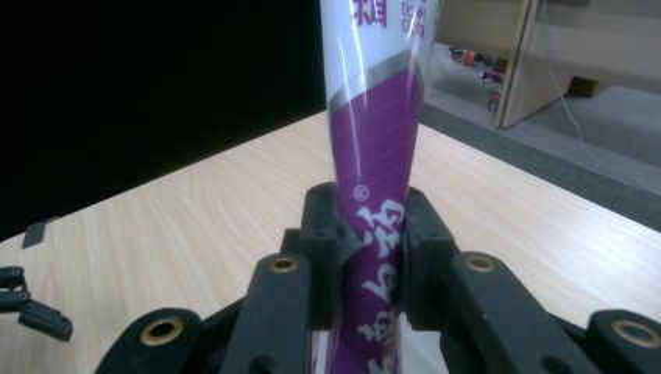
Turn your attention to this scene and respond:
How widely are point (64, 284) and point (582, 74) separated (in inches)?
63.67

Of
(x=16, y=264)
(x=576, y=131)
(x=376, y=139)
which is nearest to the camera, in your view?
(x=376, y=139)

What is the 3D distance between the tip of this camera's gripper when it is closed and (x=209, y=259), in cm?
30.1

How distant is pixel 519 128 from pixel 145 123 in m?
1.566

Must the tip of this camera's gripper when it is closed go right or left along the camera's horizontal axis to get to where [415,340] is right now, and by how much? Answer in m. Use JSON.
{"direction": "right", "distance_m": 0.059}

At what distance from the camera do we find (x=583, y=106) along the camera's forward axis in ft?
5.418

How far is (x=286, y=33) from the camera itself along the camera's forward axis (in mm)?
583

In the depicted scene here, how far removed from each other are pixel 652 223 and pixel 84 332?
1.488 metres

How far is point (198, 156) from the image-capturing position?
1.974ft

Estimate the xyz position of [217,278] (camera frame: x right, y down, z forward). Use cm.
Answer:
(-11.5, 9.4, 34.7)

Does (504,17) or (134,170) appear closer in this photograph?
(134,170)

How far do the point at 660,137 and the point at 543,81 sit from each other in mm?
506

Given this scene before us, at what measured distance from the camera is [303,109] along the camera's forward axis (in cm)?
66.9

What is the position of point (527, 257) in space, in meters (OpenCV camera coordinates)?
(0.193, 0.069, 0.328)

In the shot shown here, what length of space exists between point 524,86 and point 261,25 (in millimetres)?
1342

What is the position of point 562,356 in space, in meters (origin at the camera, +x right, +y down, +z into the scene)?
(0.032, 0.023, 0.046)

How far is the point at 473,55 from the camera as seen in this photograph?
2.134 meters

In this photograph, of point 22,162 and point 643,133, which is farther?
point 643,133

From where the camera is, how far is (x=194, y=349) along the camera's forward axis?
2.10 inches

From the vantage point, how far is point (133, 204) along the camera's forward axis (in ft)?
1.496

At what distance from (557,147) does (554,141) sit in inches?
1.81

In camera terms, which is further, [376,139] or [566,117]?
[566,117]

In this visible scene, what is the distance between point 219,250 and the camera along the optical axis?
0.378m

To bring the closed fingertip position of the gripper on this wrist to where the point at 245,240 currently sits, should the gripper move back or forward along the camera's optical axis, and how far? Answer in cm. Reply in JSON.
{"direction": "forward", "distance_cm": 27.3}

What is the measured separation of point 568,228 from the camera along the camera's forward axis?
35.1 cm

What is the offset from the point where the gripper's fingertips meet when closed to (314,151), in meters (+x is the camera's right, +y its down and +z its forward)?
(-0.033, -0.059, 0.400)

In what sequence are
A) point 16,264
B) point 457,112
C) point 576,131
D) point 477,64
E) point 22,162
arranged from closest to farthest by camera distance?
point 16,264, point 22,162, point 576,131, point 457,112, point 477,64
